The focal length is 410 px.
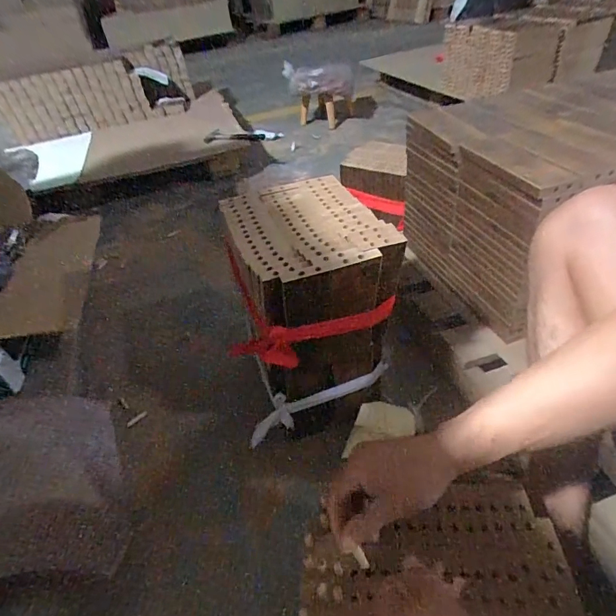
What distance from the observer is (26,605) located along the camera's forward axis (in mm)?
542

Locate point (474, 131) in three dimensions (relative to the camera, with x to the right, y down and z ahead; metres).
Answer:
(0.279, -0.296, 0.693)

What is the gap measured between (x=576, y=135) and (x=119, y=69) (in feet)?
5.131

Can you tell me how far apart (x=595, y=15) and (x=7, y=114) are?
81.59 inches

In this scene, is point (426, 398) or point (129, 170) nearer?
point (426, 398)

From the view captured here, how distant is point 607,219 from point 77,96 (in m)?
1.773

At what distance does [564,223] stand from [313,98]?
5.357 ft

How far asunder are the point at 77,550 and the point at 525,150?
0.882m

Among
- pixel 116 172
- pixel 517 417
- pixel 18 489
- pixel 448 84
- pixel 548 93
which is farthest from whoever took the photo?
pixel 448 84

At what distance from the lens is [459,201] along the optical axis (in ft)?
2.341

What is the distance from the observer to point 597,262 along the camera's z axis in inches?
17.32

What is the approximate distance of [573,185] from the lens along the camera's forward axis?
0.536 m

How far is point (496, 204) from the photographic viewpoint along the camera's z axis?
2.078ft

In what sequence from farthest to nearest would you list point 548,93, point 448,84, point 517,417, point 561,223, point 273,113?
point 273,113 → point 448,84 → point 548,93 → point 561,223 → point 517,417

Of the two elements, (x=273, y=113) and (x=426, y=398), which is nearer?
(x=426, y=398)

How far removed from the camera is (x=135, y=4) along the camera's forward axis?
204.0cm

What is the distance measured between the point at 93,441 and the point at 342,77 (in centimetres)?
171.3

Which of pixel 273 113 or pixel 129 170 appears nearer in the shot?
pixel 129 170

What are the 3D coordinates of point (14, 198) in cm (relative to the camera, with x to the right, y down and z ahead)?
(-57.4, -21.4, 81.2)

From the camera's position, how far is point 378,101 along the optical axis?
7.238 ft

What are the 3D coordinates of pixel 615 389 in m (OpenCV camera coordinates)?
(0.249, 0.066, 0.336)

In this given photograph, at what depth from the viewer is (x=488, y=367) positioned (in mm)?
702

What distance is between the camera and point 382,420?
700mm
